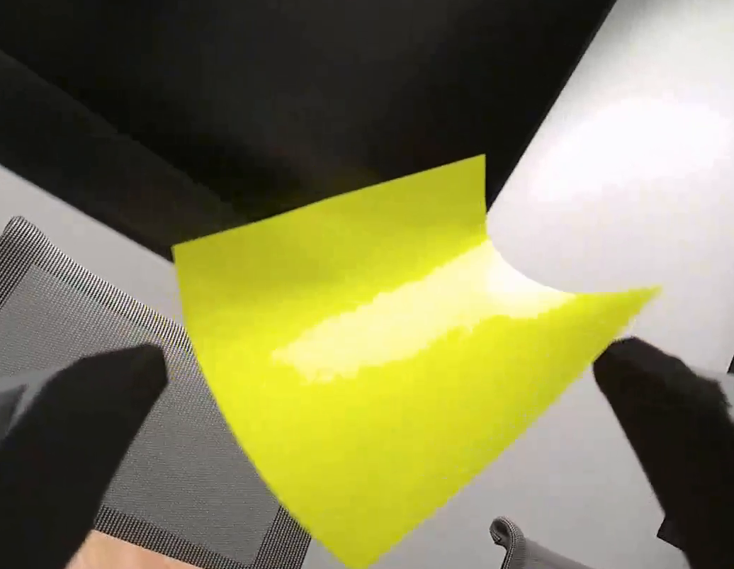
Depth comparison of the spot at pixel (x=646, y=203) and the spot at pixel (x=222, y=190): the farther is the spot at pixel (x=646, y=203).
The camera sees the spot at pixel (x=552, y=159) at a depth of 2431 millimeters.
The range from the camera to the spot at pixel (x=242, y=407) is 139 millimeters.
Measured from the camera, the spot at pixel (x=232, y=218) is 126 millimeters away.
Depth comparison of the spot at pixel (x=256, y=553) and the spot at pixel (x=581, y=287): the farther is the spot at pixel (x=581, y=287).
Measured in 3D, the distance from the spot at pixel (x=222, y=190) to the spot at pixel (x=581, y=287) is 1988 millimeters.
